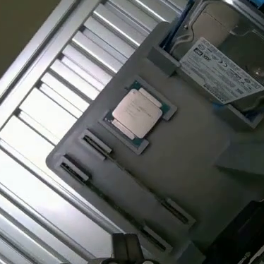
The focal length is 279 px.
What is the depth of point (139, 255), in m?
0.123
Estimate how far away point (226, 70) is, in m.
0.220
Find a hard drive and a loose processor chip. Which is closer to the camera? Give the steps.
Hard drive: pixel (244, 63), depth ≈ 19.7 cm
Loose processor chip: pixel (140, 112), depth ≈ 28.9 cm
Comparison: 19.7 < 28.9
Closer: hard drive
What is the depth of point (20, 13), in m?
1.217
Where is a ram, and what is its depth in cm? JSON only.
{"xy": [132, 179], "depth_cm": 28.9}
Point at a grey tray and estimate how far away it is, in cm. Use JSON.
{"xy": [195, 177], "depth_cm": 29.9}
